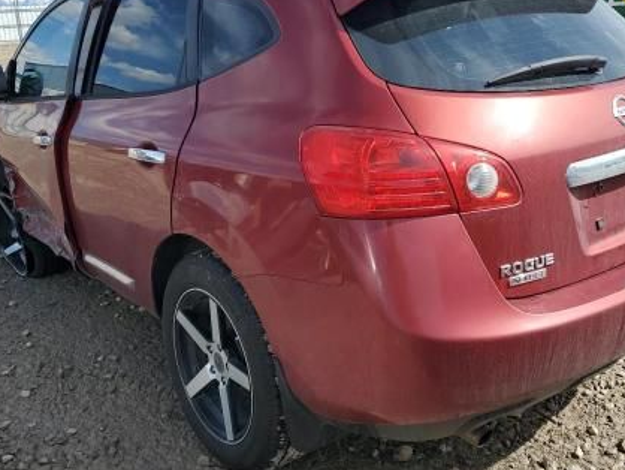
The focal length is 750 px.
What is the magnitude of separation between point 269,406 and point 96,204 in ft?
4.64

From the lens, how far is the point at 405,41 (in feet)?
7.22

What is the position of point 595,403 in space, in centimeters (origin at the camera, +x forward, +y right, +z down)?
(312, 118, 70)

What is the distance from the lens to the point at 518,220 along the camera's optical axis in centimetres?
210

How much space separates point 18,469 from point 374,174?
191 centimetres

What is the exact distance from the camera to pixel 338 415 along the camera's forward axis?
225 centimetres

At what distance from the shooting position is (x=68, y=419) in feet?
10.7

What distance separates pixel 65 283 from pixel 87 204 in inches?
57.0

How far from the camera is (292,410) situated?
2438mm

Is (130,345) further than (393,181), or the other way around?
(130,345)

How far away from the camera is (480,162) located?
206 centimetres

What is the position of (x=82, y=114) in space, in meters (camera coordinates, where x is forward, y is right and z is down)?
(3.42, -1.04, -0.55)

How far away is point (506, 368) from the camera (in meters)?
2.07

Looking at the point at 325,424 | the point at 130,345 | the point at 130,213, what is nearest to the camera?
the point at 325,424

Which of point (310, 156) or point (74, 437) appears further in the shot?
point (74, 437)

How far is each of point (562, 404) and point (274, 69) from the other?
1856 mm

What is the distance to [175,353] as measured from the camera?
3.00 meters

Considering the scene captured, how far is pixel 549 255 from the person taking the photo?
2.18 meters

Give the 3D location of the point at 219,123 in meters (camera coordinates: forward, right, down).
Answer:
(2.52, -0.31, -0.37)

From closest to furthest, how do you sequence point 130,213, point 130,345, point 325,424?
point 325,424, point 130,213, point 130,345

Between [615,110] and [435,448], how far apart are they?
1431 millimetres

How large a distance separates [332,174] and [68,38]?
7.43 ft

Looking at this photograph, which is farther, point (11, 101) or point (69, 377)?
point (11, 101)
